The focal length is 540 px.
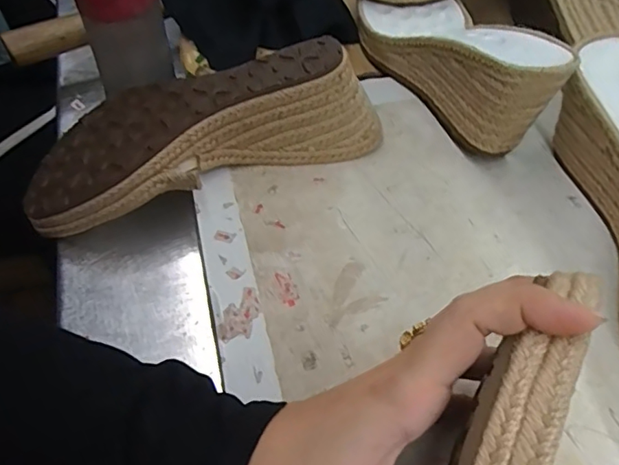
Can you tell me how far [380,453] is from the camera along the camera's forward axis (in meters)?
0.18

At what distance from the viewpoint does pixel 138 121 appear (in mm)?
330

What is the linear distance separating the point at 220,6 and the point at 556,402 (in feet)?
1.27

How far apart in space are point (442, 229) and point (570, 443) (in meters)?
0.13

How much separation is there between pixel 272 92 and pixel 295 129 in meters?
0.03

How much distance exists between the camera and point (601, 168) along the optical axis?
0.32m

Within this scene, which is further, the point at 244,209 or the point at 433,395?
the point at 244,209

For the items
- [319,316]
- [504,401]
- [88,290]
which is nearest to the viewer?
[504,401]

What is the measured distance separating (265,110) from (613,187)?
0.20 metres

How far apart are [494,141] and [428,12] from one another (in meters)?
0.15

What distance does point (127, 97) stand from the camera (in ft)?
1.13

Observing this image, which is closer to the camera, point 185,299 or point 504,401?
point 504,401

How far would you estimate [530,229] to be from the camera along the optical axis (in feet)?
1.08

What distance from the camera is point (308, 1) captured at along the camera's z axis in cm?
43.1

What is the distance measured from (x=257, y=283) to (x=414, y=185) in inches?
4.83

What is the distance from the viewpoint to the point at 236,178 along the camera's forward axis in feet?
1.15

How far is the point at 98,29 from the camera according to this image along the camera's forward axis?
0.37m

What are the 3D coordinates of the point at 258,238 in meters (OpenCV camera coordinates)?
(-0.031, 0.004, 0.319)

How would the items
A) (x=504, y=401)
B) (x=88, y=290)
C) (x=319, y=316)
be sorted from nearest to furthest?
(x=504, y=401) < (x=319, y=316) < (x=88, y=290)

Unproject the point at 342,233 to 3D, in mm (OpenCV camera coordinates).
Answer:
(19, 1, 326)

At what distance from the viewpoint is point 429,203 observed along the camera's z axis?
0.34 meters

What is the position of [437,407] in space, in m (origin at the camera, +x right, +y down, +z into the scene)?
(0.044, 0.061, 0.188)

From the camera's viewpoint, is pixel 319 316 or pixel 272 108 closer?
pixel 319 316
